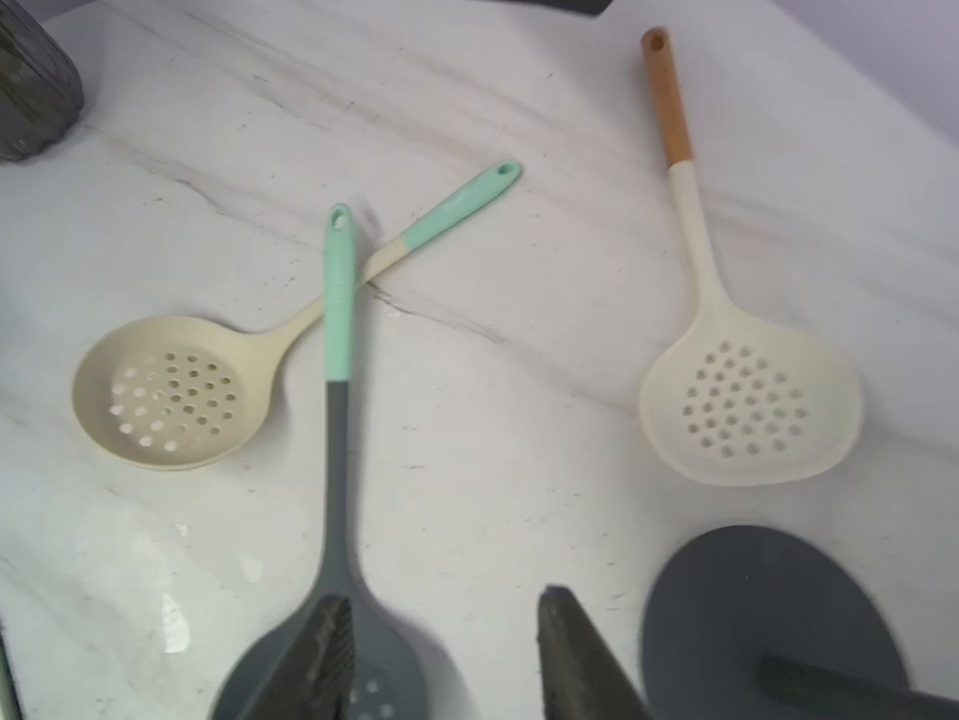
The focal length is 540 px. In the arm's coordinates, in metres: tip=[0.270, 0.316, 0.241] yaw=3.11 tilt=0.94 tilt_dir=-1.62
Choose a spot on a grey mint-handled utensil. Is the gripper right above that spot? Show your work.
Grey mint-handled utensil: at (387, 710)
Going straight down, the gripper lands at: (435, 614)
Error right in the picture ≈ -0.025 m
Error up in the picture ≈ -0.041 m
Picture right, in the arm's axes = (cos(yaw), sin(yaw)) = (cos(3.11), sin(3.11)) = (-1.000, 0.032)
Picture up, in the arm's axes = (-sin(yaw), cos(yaw)) = (-0.032, -1.000)
Move = error right × picture right + error up × picture up = -0.025 × (-1.000, 0.032) + (-0.041) × (-0.032, -1.000) = (0.026, 0.040) m
Target = tip + move = (0.270, 0.316) + (0.026, 0.040) = (0.296, 0.356) m
Length of the move = √(0.026² + 0.040²) = 0.048 m
Lined up (within 0.02 m)? 0.048 ≥ 0.02, so no
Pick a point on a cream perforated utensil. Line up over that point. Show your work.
Cream perforated utensil: at (749, 394)
Going straight down, the gripper lands at: (435, 614)
Error right in the picture ≈ 0.186 m
Error up in the picture ≈ 0.110 m
Picture right, in the arm's axes = (cos(yaw), sin(yaw)) = (cos(3.11), sin(3.11)) = (-1.000, 0.032)
Picture up, in the arm's axes = (-sin(yaw), cos(yaw)) = (-0.032, -1.000)
Move = error right × picture right + error up × picture up = 0.186 × (-1.000, 0.032) + 0.110 × (-0.032, -1.000) = (-0.190, -0.104) m
Target = tip + move = (0.270, 0.316) + (-0.190, -0.104) = (0.080, 0.212) m
Length of the move = √((-0.190)² + (-0.104)²) = 0.217 m
Already lined up (within 0.02 m)? 0.217 ≥ 0.02, so no
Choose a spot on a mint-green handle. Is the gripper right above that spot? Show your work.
Mint-green handle: at (499, 177)
Going straight down, the gripper lands at: (435, 614)
Error right in the picture ≈ 0.045 m
Error up in the picture ≈ 0.268 m
Picture right, in the arm's axes = (cos(yaw), sin(yaw)) = (cos(3.11), sin(3.11)) = (-1.000, 0.032)
Picture up, in the arm's axes = (-sin(yaw), cos(yaw)) = (-0.032, -1.000)
Move = error right × picture right + error up × picture up = 0.045 × (-1.000, 0.032) + 0.268 × (-0.032, -1.000) = (-0.054, -0.267) m
Target = tip + move = (0.270, 0.316) + (-0.054, -0.267) = (0.216, 0.049) m
Length of the move = √((-0.054)² + (-0.267)²) = 0.272 m
Lined up (within 0.02 m)? 0.272 ≥ 0.02, so no
